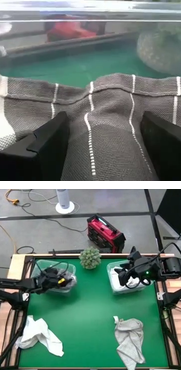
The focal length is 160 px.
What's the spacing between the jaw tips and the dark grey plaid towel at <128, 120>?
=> The distance from the fingertips to the dark grey plaid towel at <128, 120> is 0.6 inches.
